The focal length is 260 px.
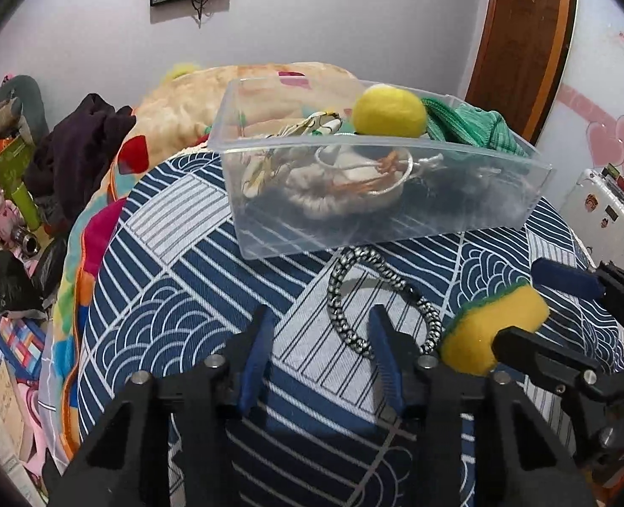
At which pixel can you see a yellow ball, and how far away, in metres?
[390, 110], 0.130 metres

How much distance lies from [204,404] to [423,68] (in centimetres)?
213.3

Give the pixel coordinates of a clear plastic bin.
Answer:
(407,231)

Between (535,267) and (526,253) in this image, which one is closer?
(535,267)

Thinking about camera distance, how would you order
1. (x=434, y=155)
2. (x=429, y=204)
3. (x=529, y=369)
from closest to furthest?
(x=529, y=369), (x=434, y=155), (x=429, y=204)

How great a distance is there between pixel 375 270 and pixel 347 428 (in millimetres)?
90

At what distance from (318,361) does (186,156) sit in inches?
9.00

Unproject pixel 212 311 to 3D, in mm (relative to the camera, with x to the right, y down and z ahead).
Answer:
(-51, 30, 125)

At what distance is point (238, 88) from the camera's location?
192 millimetres

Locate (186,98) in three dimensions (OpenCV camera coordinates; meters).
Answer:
(-0.309, -0.371, 0.498)

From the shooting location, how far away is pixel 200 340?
114 millimetres

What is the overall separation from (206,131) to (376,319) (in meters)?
0.52

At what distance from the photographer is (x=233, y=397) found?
0.221ft

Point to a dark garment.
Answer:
[76, 150]

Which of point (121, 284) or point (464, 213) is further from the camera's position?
point (464, 213)

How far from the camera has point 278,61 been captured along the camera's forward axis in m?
1.16

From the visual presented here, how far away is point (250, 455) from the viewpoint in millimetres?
83

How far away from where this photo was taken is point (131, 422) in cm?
4.8

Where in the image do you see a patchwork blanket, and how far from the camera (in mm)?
[188,103], 493 mm

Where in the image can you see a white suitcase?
[610, 223]

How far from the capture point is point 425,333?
12.5cm

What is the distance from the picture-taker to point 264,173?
0.346ft

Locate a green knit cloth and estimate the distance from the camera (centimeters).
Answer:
(474, 127), 14.2 centimeters
